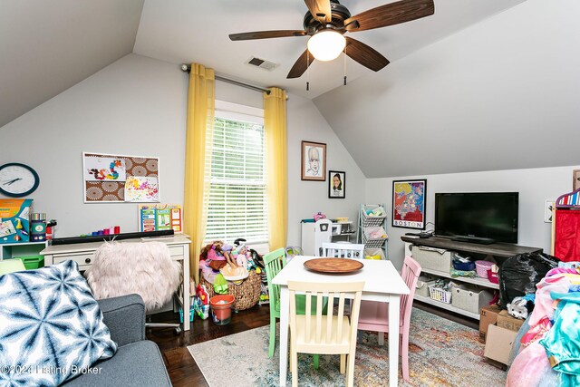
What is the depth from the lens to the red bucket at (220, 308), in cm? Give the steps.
Edges: (222, 294), (222, 325)
Real size across the line of sight ~ 30.5 cm
Size in pixels = 325 - 294 = 31 px
Focal length ~ 280 px
Depth = focal length * real size / size in pixels = 280 * 30.5 / 31 = 275.5 cm
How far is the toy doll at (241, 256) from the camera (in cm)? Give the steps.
Edges: (242, 244), (245, 269)
Real size across the line of sight ~ 28.1 cm
Size in pixels = sqrt((245 - 242)**2 + (269 - 244)**2) = 25 px
Depth = focal length * real size / size in pixels = 280 * 28.1 / 25 = 314.7 cm
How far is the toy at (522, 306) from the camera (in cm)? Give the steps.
Edges: (506, 306), (533, 306)
Real size across the line of sight ~ 20.0 cm
Size in pixels = 533 - 506 = 27 px
Depth = focal length * real size / size in pixels = 280 * 20.0 / 27 = 207.4 cm
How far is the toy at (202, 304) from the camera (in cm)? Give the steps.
Edges: (201, 284), (201, 319)
Real size across the line of sight ~ 36.2 cm
Size in pixels = 319 - 284 = 35 px
Depth = focal length * real size / size in pixels = 280 * 36.2 / 35 = 289.6 cm
